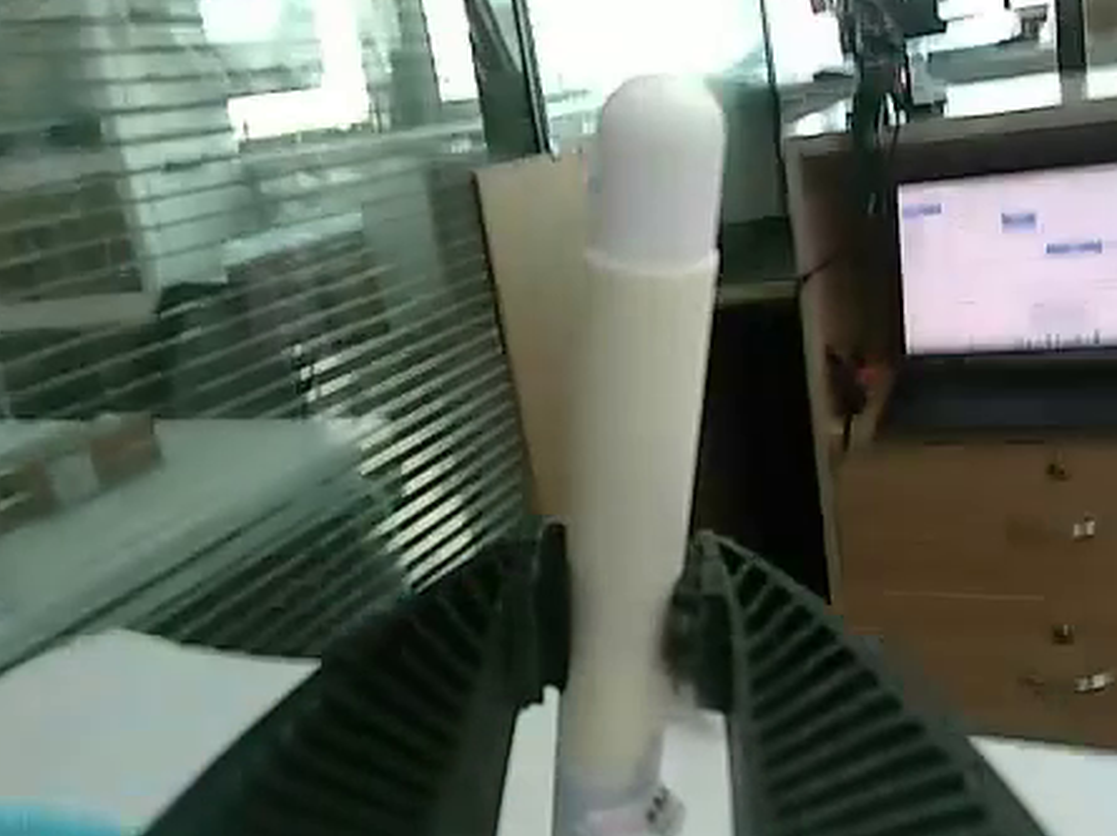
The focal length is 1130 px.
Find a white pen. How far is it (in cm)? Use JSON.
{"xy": [641, 473], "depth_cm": 12.2}
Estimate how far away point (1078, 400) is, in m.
1.253
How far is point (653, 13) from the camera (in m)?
1.661
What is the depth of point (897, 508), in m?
1.269
